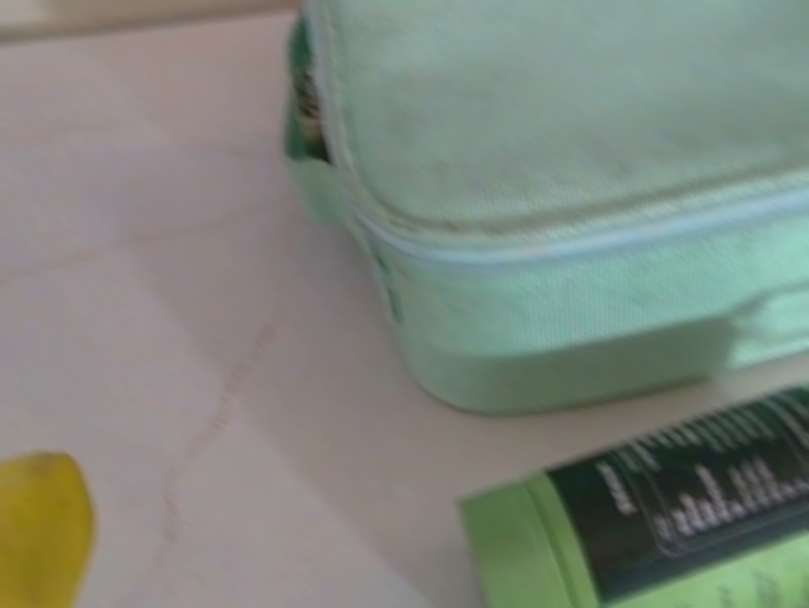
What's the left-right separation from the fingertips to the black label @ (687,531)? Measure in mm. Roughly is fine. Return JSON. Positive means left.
{"left_mm": -50}
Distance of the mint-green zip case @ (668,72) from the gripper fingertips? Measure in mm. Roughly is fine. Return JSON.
{"value_mm": 160}
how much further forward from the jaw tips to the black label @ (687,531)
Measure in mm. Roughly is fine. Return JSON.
{"value_mm": 54}
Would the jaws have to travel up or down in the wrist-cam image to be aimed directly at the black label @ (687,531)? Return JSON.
{"value": "down"}
